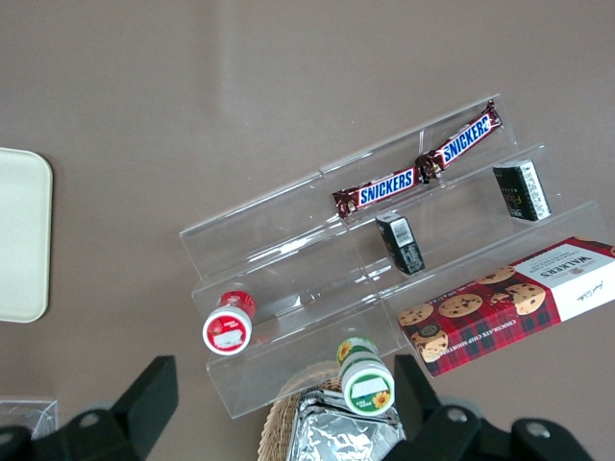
Prompt: From the camera, how far is point <385, 50> in mm? A rough figure will do. Answer in a sentence.
Response: Point <385, 50> appears at a camera distance of 555 millimetres.

Prompt: Tell me the distance from the viewpoint to point <361, 357>. I need it in mm. A rough figure will do. Answer in a sentence.
Response: The camera sees point <361, 357> at a depth of 354 millimetres.

Prompt: Could you figure out which of point <327, 355> and point <257, 206> is farther away? Answer in a sentence.
Response: Of point <327, 355> and point <257, 206>, the one farther from the camera is point <257, 206>.

Prompt: Could you tell me how far apart point <257, 206> and point <327, 355> really are in mm? A rough figure will do. Answer in a sentence.
Response: The estimated distance from point <327, 355> to point <257, 206> is 236 millimetres.

Prompt: What is the depth value of point <286, 245> in mm? A rough figure will do. Answer in a sentence.
Response: Point <286, 245> sits 579 millimetres from the camera.

